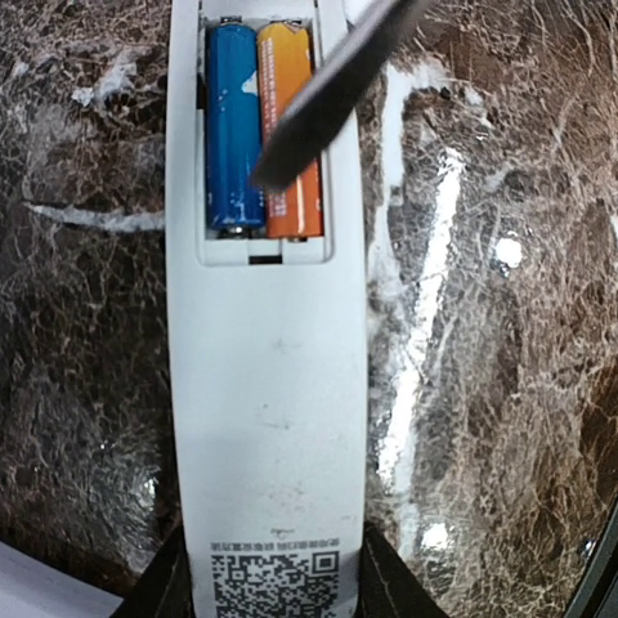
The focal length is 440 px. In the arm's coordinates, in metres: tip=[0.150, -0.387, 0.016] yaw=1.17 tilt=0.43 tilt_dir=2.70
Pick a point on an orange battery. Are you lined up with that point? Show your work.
Orange battery: at (283, 44)
Where the gripper would land: (276, 544)
Offset right in the image ≈ 0.002 m
Offset up in the image ≈ 0.105 m
Image right, in the arm's axes = (cos(yaw), sin(yaw)) = (cos(1.17), sin(1.17)) = (0.390, 0.921)
Image up, in the arm's axes = (-sin(yaw), cos(yaw)) = (-0.921, 0.390)
Move = offset right × image right + offset up × image up = 0.002 × (0.390, 0.921) + 0.105 × (-0.921, 0.390) = (-0.096, 0.043) m
New position = tip + move = (0.150, -0.387) + (-0.096, 0.043) = (0.054, -0.344) m
Distance to move = √((-0.096)² + 0.043²) = 0.105 m
Lined up (within 0.02 m)? 0.105 ≥ 0.02, so no
